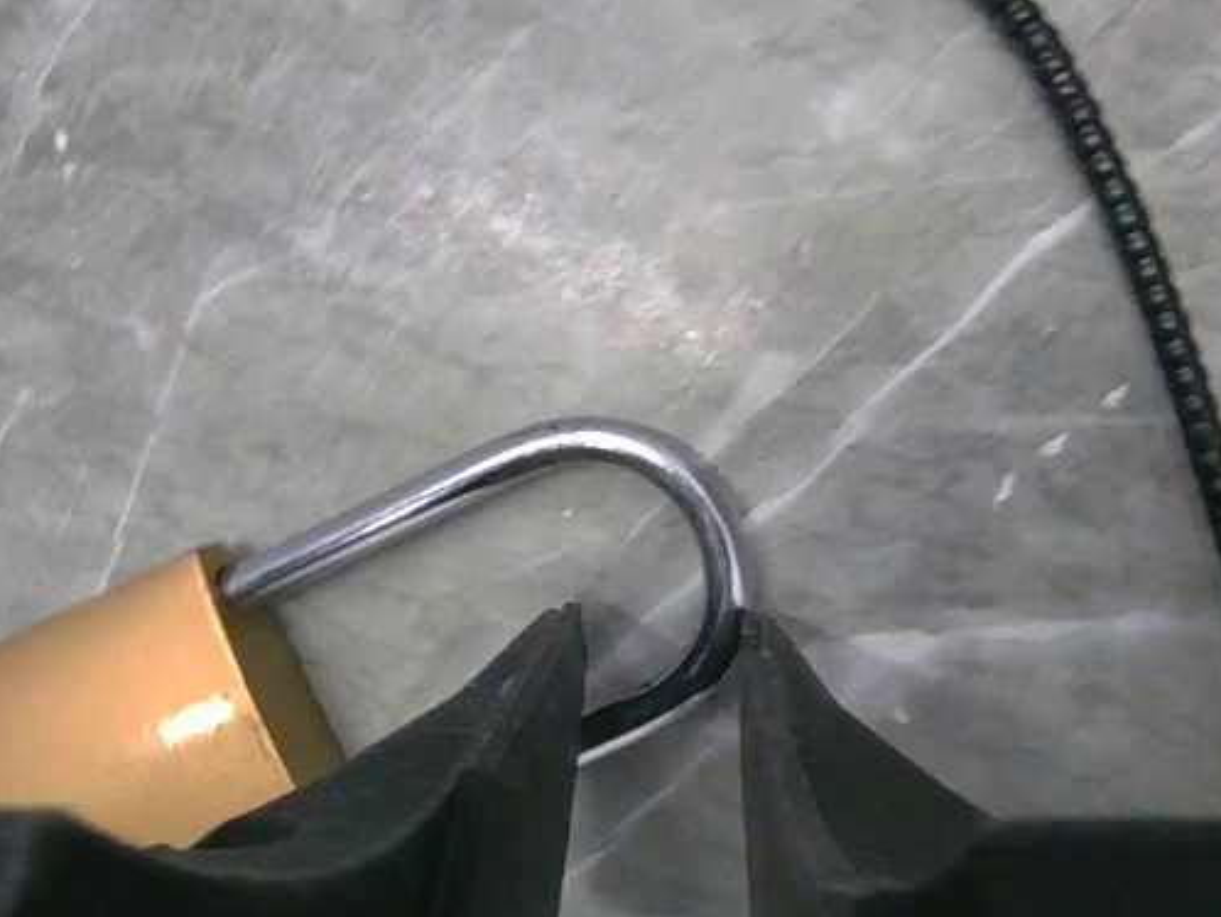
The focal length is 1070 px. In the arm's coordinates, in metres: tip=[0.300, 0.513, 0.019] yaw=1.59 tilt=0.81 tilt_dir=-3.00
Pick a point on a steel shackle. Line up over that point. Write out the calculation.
Steel shackle: at (621, 440)
Spot straight below the gripper: (663, 629)
Offset right in the image ≈ -0.005 m
Offset up in the image ≈ 0.027 m
Image right, in the arm's axes = (cos(yaw), sin(yaw)) = (cos(1.59), sin(1.59)) = (-0.019, 1.000)
Image up, in the arm's axes = (-sin(yaw), cos(yaw)) = (-1.000, -0.019)
Move = offset right × image right + offset up × image up = -0.005 × (-0.019, 1.000) + 0.027 × (-1.000, -0.019) = (-0.027, -0.006) m
Goal = tip + move = (0.300, 0.513) + (-0.027, -0.006) = (0.273, 0.507) m
Distance to move = √((-0.027)² + (-0.006)²) = 0.028 m
Already lined up (within 0.02 m)? 0.028 ≥ 0.02, so no
